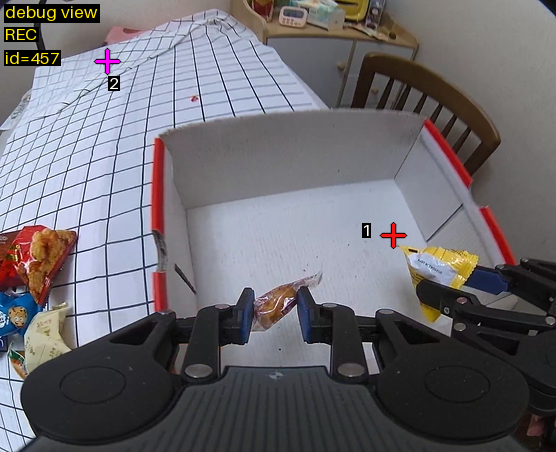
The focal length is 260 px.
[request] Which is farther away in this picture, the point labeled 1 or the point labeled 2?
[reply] the point labeled 2
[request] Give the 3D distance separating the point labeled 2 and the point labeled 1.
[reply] about 31.4 in
